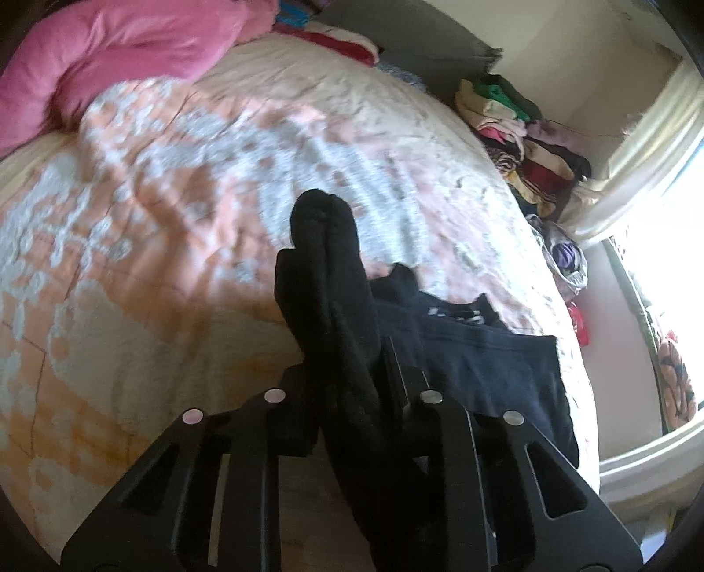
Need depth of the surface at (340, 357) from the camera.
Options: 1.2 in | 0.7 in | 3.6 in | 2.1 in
3.6 in
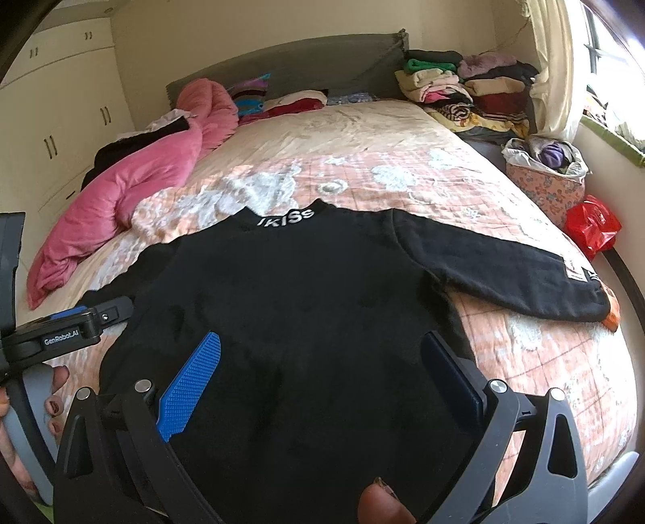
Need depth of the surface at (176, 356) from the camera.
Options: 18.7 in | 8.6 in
8.6 in
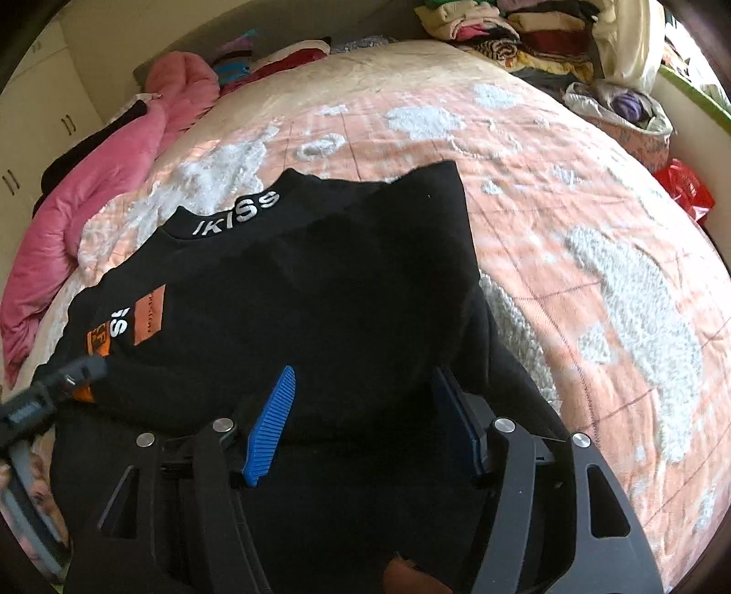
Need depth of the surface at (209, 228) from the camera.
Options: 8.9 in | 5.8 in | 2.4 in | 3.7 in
8.9 in
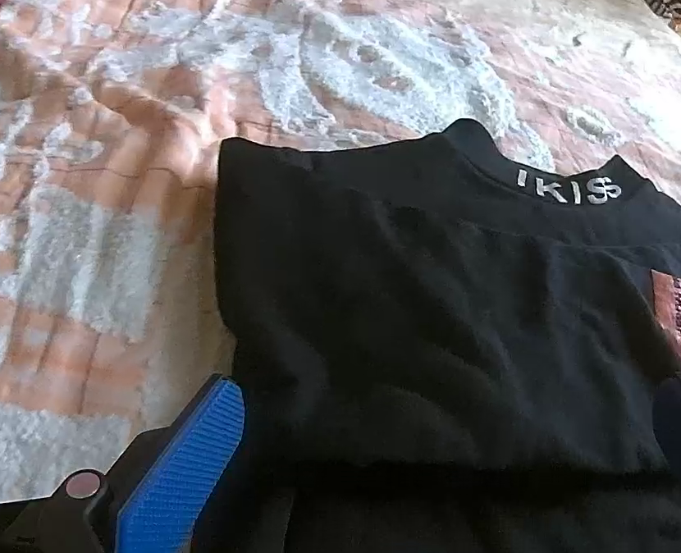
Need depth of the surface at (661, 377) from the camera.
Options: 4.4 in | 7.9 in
7.9 in
